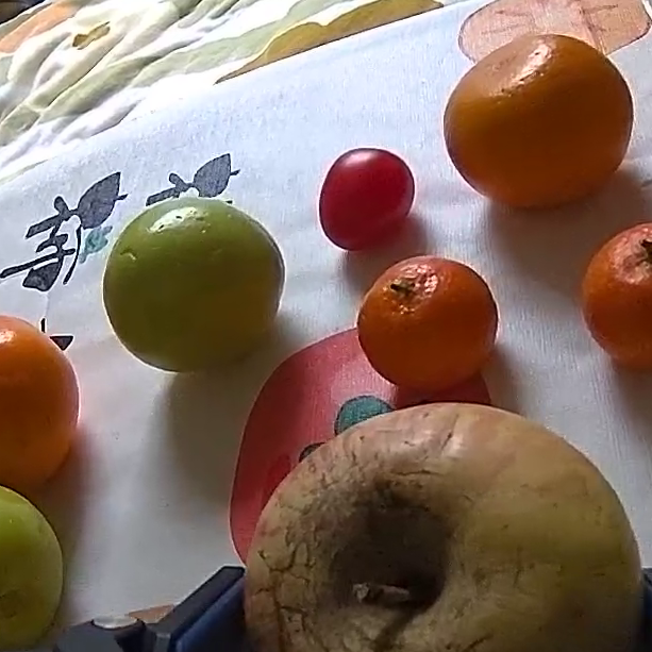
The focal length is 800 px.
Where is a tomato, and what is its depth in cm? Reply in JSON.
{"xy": [364, 194], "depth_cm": 24.7}
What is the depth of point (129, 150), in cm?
35.7
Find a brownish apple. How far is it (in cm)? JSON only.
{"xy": [440, 592], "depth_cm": 11.1}
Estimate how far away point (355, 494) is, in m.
0.118
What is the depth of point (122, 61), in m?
0.879
